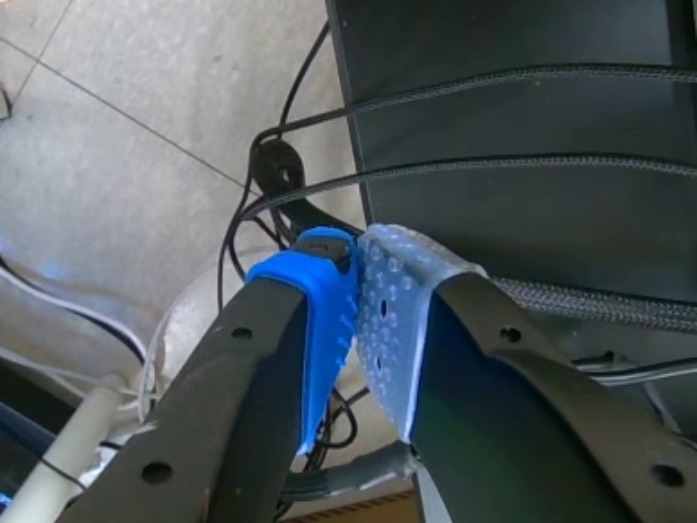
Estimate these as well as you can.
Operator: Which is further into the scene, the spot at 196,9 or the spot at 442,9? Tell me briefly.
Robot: I'd go with the spot at 196,9.
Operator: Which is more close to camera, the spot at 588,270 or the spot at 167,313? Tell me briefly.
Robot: Pretty sure it's the spot at 588,270.
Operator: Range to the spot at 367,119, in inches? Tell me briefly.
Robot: Approximately 12.8 in.
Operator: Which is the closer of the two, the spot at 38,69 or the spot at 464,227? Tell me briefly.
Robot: That's the spot at 464,227.
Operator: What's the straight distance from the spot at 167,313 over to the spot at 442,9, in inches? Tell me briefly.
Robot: About 24.0 in, straight-line.
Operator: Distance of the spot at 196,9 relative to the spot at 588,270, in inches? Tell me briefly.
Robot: Straight line: 23.2 in.
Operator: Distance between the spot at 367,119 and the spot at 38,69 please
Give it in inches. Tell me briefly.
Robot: Close to 23.5 in.
